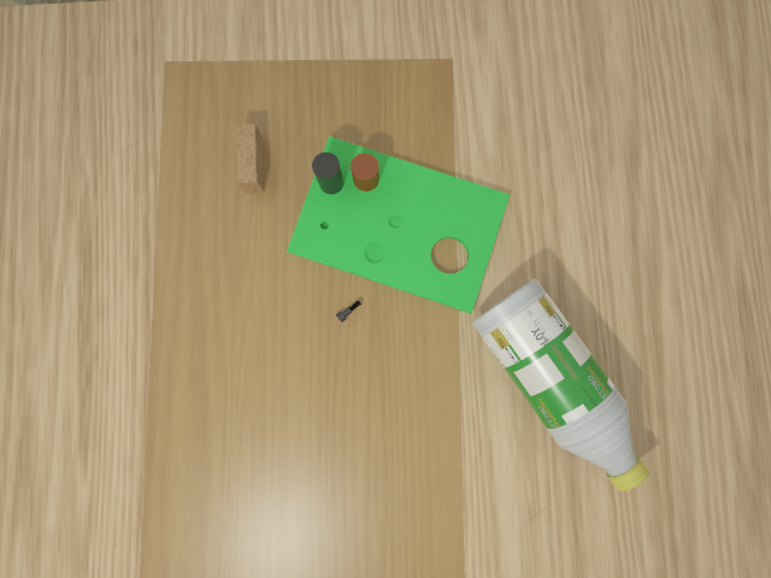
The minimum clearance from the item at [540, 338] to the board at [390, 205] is 0.6 cm.
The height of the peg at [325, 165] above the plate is 4.5 cm.
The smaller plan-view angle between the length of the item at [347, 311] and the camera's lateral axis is 39 degrees.
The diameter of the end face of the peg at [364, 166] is 2.5 cm.
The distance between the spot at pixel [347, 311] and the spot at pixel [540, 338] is 16.9 cm.
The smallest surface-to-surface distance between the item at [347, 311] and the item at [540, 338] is 10.0 cm.
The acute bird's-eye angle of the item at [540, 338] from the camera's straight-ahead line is 30 degrees.
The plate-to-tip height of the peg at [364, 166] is 3.2 cm.
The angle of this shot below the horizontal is 82 degrees.
